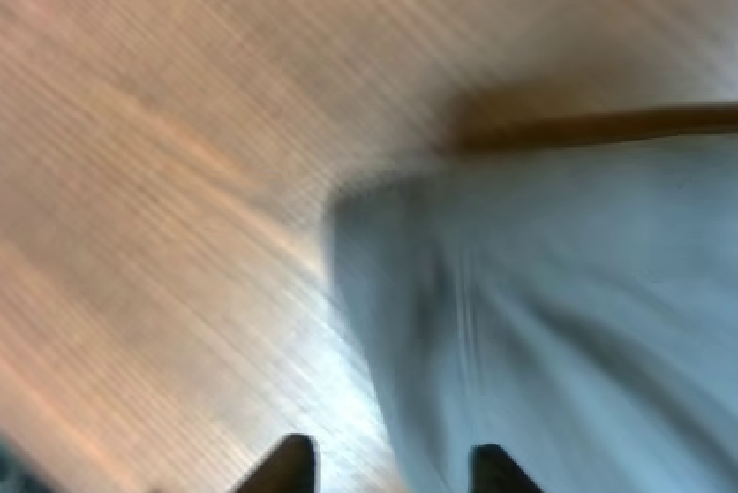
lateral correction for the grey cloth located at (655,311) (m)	0.09 right
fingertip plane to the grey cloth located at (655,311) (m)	0.09
